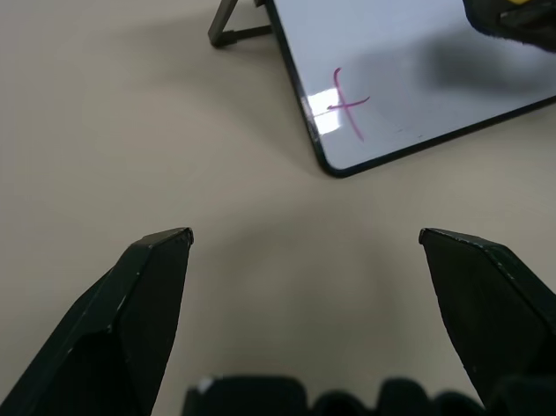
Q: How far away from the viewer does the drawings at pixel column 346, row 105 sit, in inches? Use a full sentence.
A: From the viewpoint of this photo, the drawings at pixel column 346, row 105 is 7.7 inches away.
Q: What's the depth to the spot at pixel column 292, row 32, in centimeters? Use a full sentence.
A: In camera coordinates, the spot at pixel column 292, row 32 has a depth of 18.7 centimeters.
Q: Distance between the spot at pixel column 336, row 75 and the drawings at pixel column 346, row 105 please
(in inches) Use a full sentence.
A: The distance of the spot at pixel column 336, row 75 from the drawings at pixel column 346, row 105 is about 0.7 inches.
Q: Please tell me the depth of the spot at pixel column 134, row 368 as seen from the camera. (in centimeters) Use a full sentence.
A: The spot at pixel column 134, row 368 has a depth from the camera of 6.3 centimeters.
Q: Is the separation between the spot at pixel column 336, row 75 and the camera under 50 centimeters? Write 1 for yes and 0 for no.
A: 1
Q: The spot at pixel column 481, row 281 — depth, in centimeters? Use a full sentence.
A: Along the camera's viewing axis, the spot at pixel column 481, row 281 is 7.4 centimeters out.
